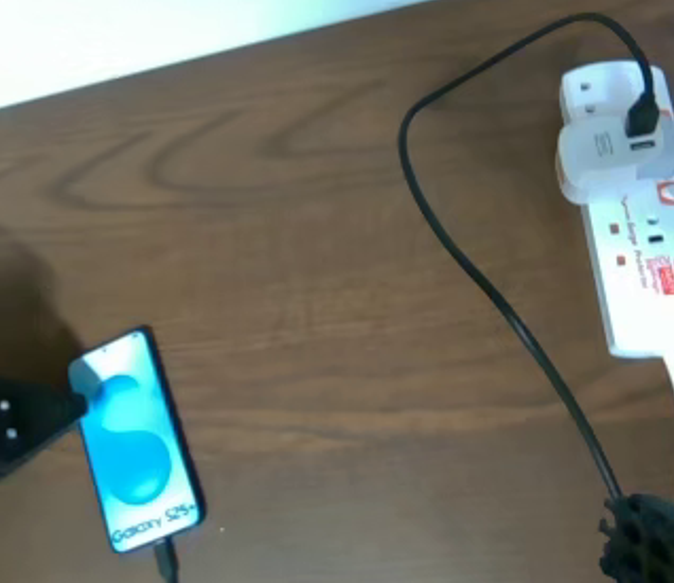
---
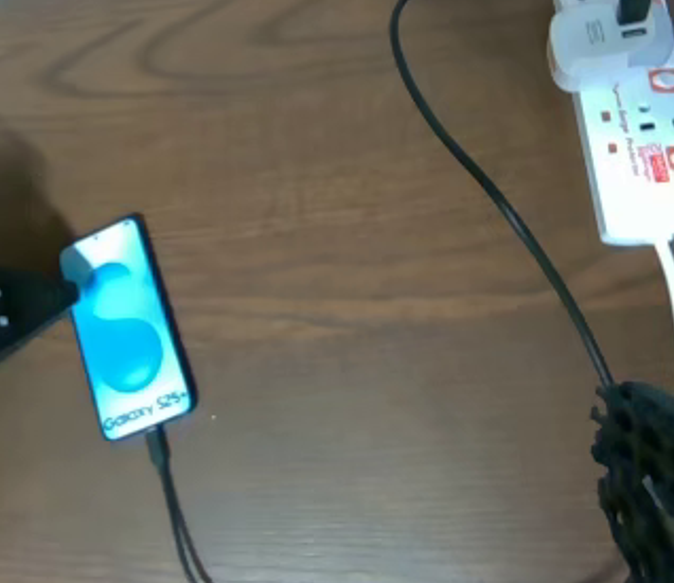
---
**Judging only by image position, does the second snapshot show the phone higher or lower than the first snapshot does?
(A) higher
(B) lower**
(A)

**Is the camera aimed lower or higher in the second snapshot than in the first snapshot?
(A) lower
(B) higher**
(A)

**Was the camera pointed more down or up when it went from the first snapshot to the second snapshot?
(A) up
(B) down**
(B)

